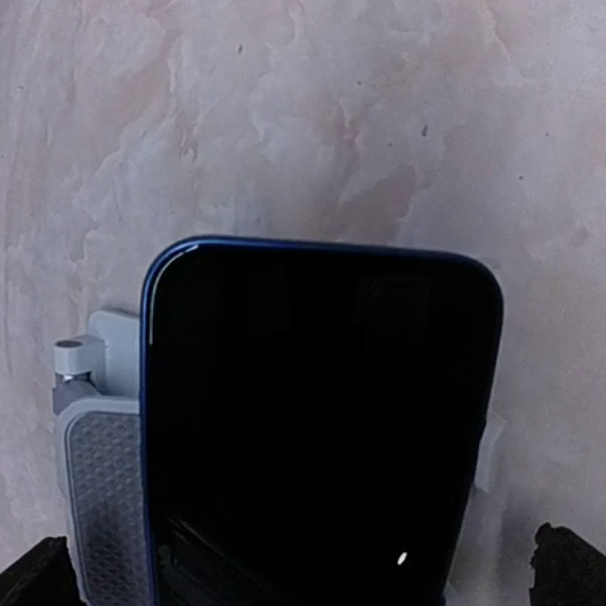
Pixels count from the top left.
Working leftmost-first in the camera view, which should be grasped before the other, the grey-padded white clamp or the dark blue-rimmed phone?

The grey-padded white clamp

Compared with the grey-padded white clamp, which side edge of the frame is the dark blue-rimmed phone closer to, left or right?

Right

